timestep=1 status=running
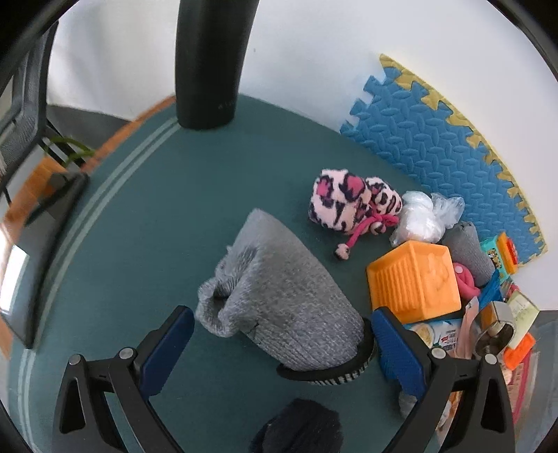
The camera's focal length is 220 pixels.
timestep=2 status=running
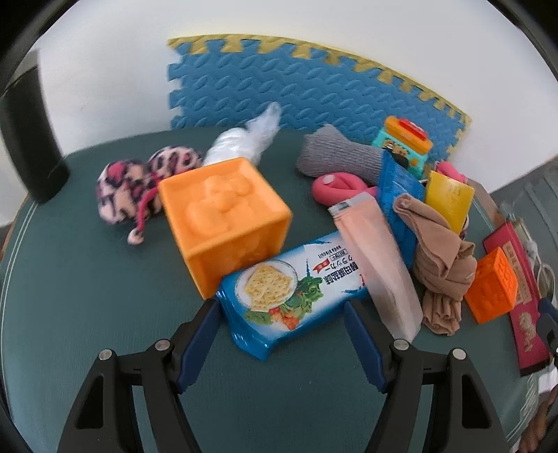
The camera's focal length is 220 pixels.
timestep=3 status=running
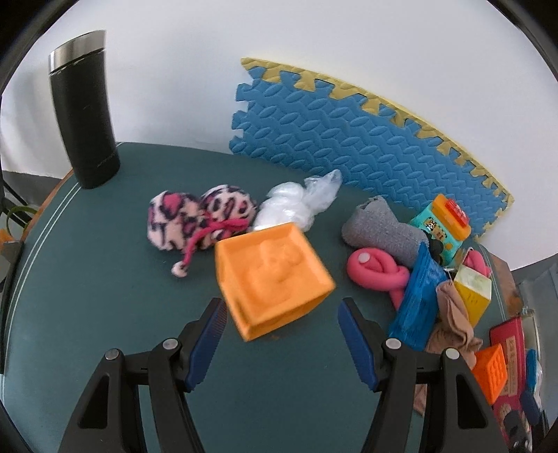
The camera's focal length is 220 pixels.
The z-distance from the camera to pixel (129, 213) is 17.8 centimetres.
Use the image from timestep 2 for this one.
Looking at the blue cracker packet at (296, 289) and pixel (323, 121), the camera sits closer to the blue cracker packet at (296, 289).
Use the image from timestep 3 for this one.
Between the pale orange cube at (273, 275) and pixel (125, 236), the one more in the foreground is the pale orange cube at (273, 275).
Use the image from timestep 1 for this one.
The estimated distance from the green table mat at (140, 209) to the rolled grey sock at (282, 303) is 13.1 centimetres.
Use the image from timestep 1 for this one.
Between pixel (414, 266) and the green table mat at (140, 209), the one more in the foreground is pixel (414, 266).
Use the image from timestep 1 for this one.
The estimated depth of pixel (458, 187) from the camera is 26.9 centimetres.
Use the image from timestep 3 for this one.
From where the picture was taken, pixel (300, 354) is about 14.6 centimetres away.
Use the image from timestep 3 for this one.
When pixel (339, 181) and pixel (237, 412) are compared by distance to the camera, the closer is pixel (237, 412).
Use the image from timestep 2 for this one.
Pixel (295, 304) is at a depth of 11.2 centimetres.
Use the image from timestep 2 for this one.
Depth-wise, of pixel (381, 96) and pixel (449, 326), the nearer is pixel (449, 326).
